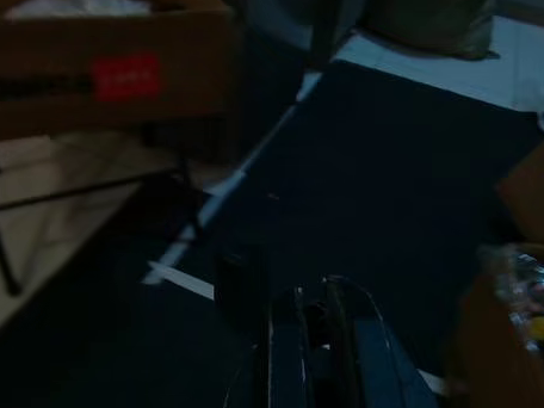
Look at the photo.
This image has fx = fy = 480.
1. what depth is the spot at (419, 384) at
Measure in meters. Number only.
0.071
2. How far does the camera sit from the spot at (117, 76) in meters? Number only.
0.737
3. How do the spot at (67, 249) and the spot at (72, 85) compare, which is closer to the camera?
spot at (72, 85)
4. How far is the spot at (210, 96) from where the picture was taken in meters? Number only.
0.834
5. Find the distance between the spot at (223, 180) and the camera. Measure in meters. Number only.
1.321
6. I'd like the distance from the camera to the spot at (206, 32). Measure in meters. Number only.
0.759
